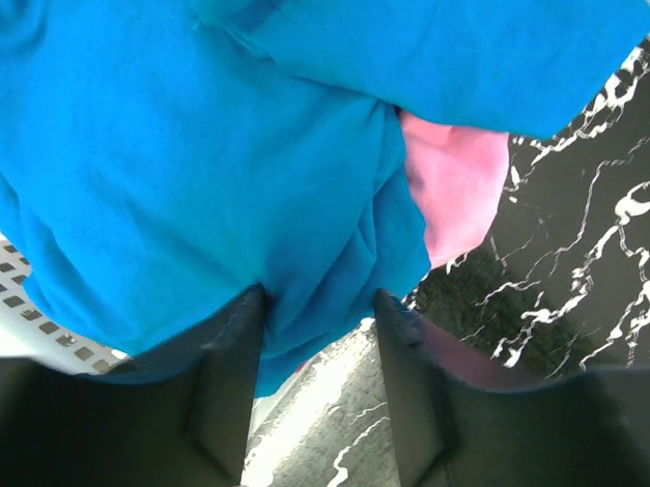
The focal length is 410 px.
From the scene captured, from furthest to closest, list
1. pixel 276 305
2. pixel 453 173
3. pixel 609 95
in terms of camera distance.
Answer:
pixel 609 95
pixel 453 173
pixel 276 305

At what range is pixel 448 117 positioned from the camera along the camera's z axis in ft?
0.501

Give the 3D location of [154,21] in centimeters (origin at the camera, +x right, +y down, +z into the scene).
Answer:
(-5.5, -7.2, 13.0)

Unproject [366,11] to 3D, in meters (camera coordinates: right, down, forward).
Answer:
(0.013, -0.075, 0.131)

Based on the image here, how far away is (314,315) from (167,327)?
0.207 ft

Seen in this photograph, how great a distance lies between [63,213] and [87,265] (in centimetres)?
2.2

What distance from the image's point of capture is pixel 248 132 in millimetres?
135

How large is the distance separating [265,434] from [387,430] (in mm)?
87

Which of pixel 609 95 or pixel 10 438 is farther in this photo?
pixel 609 95

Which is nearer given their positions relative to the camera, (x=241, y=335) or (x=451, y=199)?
(x=241, y=335)

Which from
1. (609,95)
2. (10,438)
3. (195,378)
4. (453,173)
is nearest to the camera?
(10,438)

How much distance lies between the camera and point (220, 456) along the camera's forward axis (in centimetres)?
8.7

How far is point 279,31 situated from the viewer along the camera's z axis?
0.129 m

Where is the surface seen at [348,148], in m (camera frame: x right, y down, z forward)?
(0.008, -0.033, 0.140)

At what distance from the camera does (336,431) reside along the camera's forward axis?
28.6cm

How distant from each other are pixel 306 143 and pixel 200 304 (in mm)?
74

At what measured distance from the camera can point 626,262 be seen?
0.288 meters

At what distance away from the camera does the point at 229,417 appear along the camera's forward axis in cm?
9.5

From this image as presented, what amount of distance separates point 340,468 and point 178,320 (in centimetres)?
19.5

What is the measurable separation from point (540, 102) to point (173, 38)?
0.137 meters

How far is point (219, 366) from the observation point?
0.278 feet

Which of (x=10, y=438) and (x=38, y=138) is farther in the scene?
(x=38, y=138)

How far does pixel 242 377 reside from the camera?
10.7 cm
